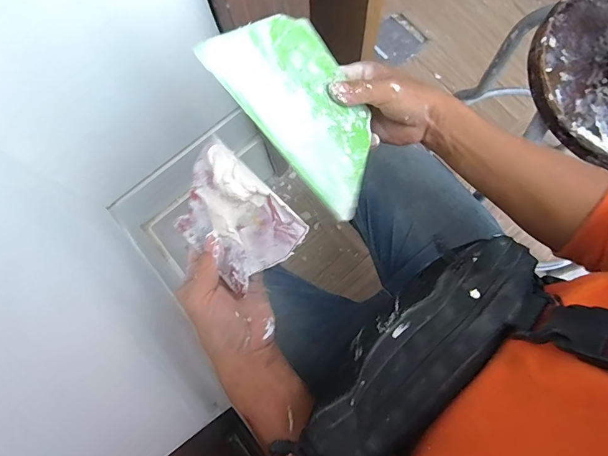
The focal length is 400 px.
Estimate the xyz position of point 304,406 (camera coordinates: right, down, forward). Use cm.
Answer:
(0.1, 16.8, 37.7)

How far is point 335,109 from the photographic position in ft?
1.213

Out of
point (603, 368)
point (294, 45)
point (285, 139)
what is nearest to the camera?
point (603, 368)

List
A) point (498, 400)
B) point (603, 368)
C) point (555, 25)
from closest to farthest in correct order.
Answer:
point (603, 368) < point (498, 400) < point (555, 25)

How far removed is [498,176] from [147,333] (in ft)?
1.317

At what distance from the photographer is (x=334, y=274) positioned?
34.91 inches

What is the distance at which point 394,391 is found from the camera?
291 mm

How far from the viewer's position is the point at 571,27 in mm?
456

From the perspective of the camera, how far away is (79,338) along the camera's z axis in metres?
0.333

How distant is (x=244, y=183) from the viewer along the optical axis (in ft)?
1.128

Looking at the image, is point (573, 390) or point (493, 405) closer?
point (573, 390)

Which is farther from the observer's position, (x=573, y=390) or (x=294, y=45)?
(x=294, y=45)

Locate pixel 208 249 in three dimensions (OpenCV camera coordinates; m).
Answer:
(-0.089, 0.020, 0.375)

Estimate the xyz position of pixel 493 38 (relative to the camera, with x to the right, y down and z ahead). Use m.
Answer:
(0.479, -0.479, 0.986)

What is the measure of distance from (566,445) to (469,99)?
66.2 centimetres

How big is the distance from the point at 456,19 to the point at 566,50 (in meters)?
0.657

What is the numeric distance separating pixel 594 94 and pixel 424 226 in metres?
0.246

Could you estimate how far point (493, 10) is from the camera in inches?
40.06

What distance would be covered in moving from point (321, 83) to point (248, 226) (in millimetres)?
146

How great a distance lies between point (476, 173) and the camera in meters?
0.418

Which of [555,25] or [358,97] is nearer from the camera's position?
[358,97]

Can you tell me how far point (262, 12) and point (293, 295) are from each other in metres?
0.383

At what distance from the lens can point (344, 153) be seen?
1.189 ft
